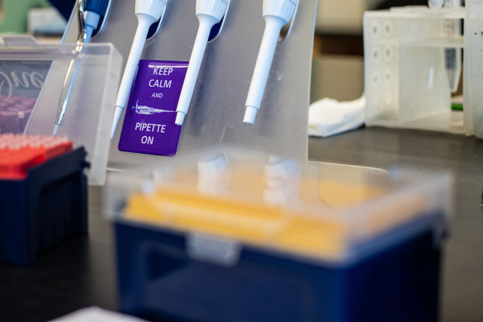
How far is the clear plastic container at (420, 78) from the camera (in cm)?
144.9
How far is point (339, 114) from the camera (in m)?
1.47
